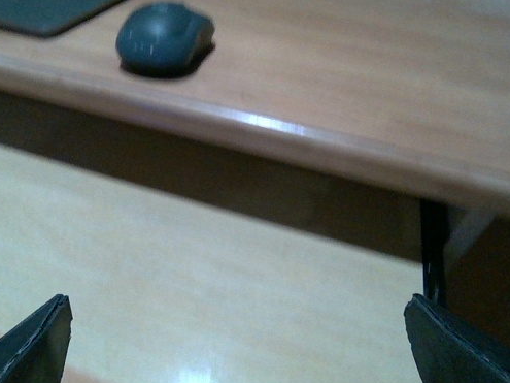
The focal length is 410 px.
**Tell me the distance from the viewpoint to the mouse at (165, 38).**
Its depth is about 29.9 centimeters.

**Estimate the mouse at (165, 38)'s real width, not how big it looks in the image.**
Just about 5.7 centimeters.

